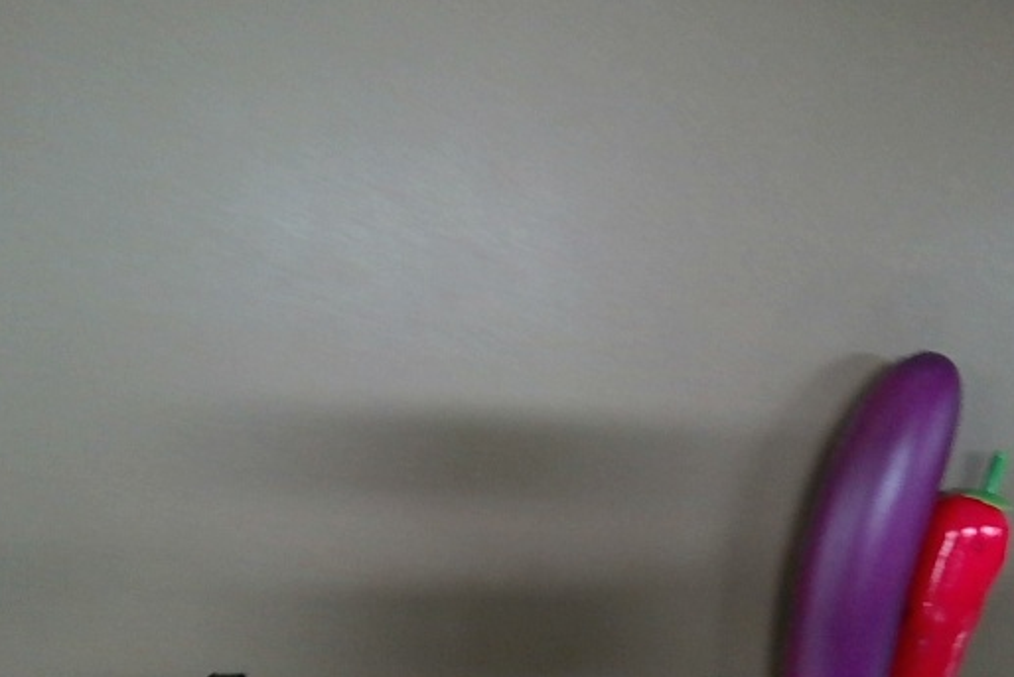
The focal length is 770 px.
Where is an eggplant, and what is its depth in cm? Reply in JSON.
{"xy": [888, 458], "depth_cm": 27.5}
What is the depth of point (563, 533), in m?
0.299
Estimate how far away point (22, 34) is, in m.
0.268
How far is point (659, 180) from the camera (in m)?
0.289
